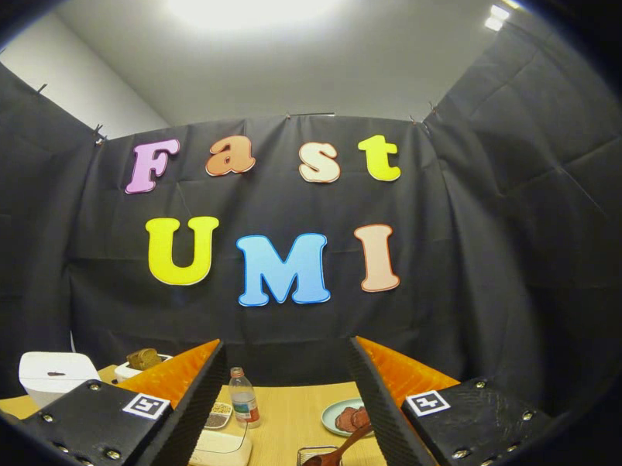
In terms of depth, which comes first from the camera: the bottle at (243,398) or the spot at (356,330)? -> bottle at (243,398)
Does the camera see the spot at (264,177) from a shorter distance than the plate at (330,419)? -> No.
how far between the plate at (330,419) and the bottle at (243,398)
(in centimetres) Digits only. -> 24.4
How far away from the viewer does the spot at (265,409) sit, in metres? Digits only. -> 0.542
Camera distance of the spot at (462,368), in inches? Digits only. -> 25.9
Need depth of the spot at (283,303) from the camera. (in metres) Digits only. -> 0.889
